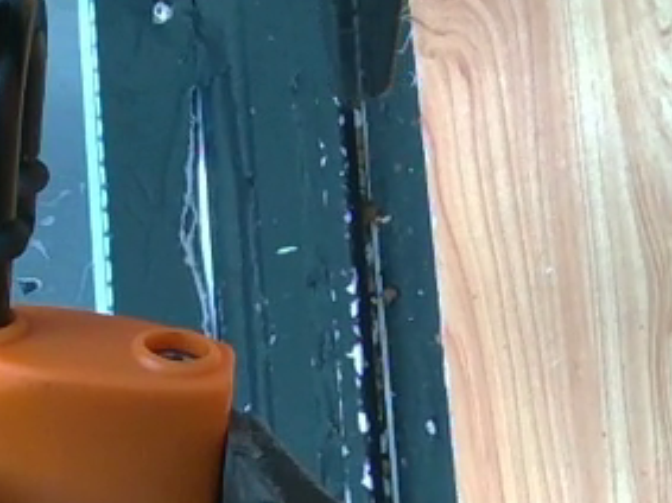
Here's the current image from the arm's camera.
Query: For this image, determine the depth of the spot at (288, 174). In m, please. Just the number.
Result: 0.403
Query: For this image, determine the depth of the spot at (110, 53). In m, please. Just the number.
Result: 0.450
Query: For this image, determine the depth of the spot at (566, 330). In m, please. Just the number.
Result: 0.347
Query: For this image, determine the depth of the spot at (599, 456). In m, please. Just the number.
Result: 0.340
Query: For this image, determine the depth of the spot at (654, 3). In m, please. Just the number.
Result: 0.341
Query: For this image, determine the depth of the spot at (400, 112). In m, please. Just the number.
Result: 0.384
